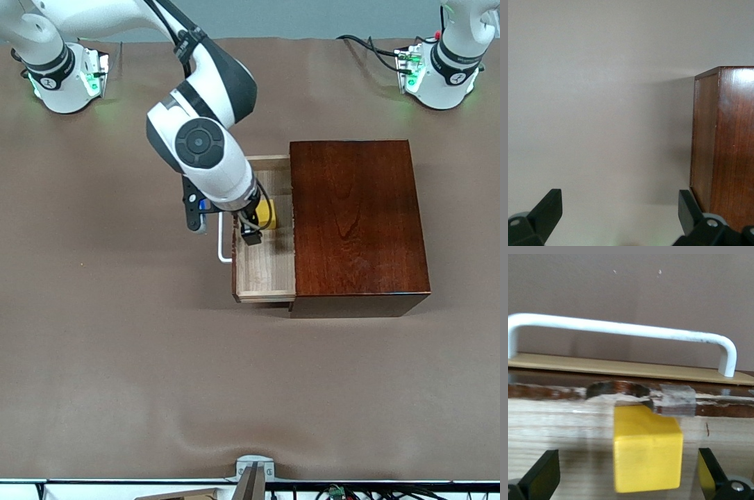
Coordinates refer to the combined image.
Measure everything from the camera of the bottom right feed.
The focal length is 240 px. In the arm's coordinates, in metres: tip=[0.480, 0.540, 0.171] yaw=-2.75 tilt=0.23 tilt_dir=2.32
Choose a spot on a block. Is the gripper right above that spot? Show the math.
Block: at (647, 449)
Spot straight below the gripper: (629, 452)
Error right in the picture: about 0.013 m
Error up in the picture: about 0.002 m
Picture right, in the arm's axes = (cos(yaw), sin(yaw)) = (cos(-2.75), sin(-2.75)) = (-0.924, -0.382)
Picture up, in the arm's axes = (-sin(yaw), cos(yaw)) = (0.382, -0.924)
Move = error right * picture right + error up * picture up = 0.013 * (-0.924, -0.382) + 0.002 * (0.382, -0.924) = (-0.011, -0.007) m
Target = tip + move = (0.480, 0.540) + (-0.011, -0.007) = (0.469, 0.533) m
Length of the move = sqrt((-0.011)^2 + (-0.007)^2) = 0.013 m
Lined up (within 0.02 m)? 0.013 < 0.02, so yes
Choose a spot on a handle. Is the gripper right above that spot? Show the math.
Handle: at (613, 329)
Spot straight below the gripper: (629, 452)
Error right in the picture: about -0.007 m
Error up in the picture: about 0.082 m
Picture right, in the arm's axes = (cos(yaw), sin(yaw)) = (cos(-2.75), sin(-2.75)) = (-0.924, -0.382)
Picture up, in the arm's axes = (-sin(yaw), cos(yaw)) = (0.382, -0.924)
Move = error right * picture right + error up * picture up = -0.007 * (-0.924, -0.382) + 0.082 * (0.382, -0.924) = (0.038, -0.073) m
Target = tip + move = (0.480, 0.540) + (0.038, -0.073) = (0.518, 0.467) m
Length of the move = sqrt(0.038^2 + (-0.073)^2) = 0.082 m
Lined up (within 0.02 m)? 0.082 >= 0.02, so no
